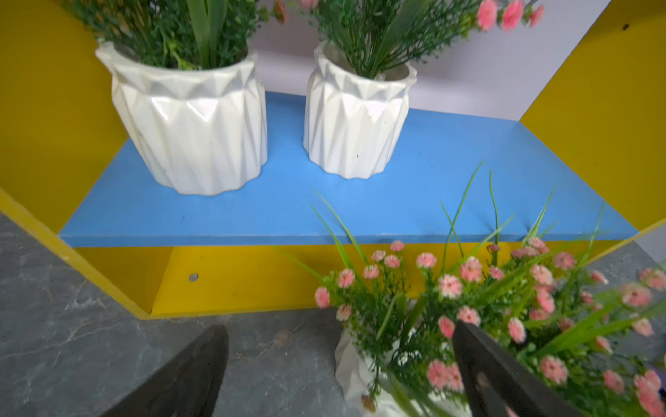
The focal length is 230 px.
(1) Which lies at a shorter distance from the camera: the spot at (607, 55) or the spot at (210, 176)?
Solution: the spot at (210, 176)
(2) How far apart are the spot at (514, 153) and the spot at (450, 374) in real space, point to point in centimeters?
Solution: approximately 28.8 cm
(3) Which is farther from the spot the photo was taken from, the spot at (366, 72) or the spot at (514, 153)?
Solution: the spot at (514, 153)
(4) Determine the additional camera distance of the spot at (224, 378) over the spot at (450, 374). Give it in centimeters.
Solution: approximately 10.6 cm
